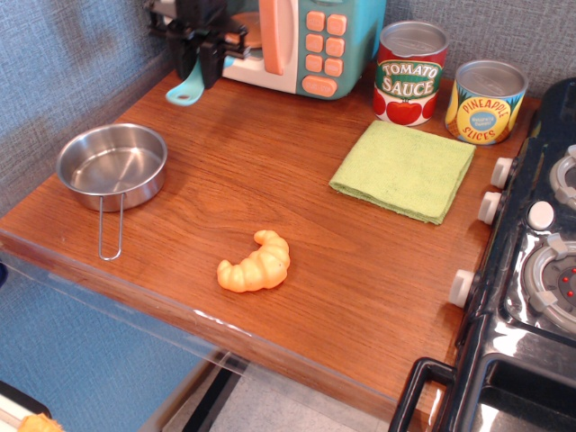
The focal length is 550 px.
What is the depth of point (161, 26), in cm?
51.2
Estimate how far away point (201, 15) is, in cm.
47.4
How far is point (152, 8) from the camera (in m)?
0.498
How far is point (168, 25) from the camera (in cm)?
51.4
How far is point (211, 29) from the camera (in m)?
0.481
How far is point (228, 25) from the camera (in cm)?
48.4
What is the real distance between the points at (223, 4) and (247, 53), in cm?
5.2
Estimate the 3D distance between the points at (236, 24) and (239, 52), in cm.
2.4
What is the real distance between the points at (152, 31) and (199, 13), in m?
0.066
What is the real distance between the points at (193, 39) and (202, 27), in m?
0.024
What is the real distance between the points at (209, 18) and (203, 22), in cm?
0.9
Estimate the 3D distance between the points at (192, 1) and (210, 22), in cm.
2.5
